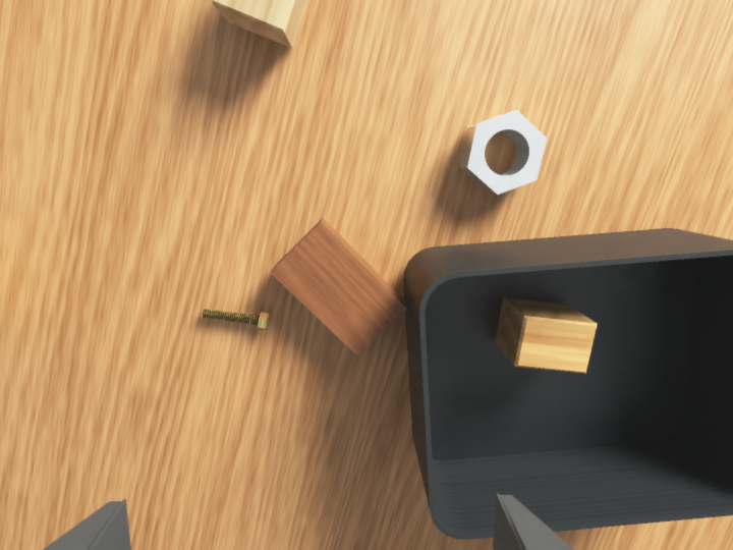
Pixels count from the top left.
Q1. Distance of the bolt at (237, 317) from camera < 19 centimetres? Yes or no?
A1. no

Q2. Check if the block at (339, 286) is closer to camera than the bin at (571, 425). Yes or no?
A2. yes

Q3. Depth to the nut at (524, 157), please. Use cm. Reply in plain English.
A3. That's 27.4 centimetres.

Q4. Depth to pixel (4, 168), please. Use cm. Reply in plain English.
A4. 27.9 centimetres, roughly.

Q5. At what distance from the camera does pixel (328, 60) appear? Use cm. Reply in plain English.
A5. Depth: 27.3 centimetres.

Q6. How far is the block at (339, 286) located from the bin at (571, 425)? Use cm. Reply in plain English.
A6. Close to 17.8 centimetres.

Q7. Along the viewing direction, how far away is pixel (261, 321)? Use cm. Reply in plain English.
A7. About 29.4 centimetres from the camera.

Q8. How much further from the camera does pixel (208, 538) appear to be than pixel (490, 148)? Use cm. Reply in plain English.
A8. Estimated 4.9 centimetres.

